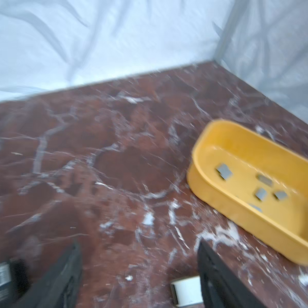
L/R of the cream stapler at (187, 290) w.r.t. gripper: right
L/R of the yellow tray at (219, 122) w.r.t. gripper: right
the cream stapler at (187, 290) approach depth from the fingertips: 5.4 centimeters
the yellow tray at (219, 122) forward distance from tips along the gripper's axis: 26.0 centimeters
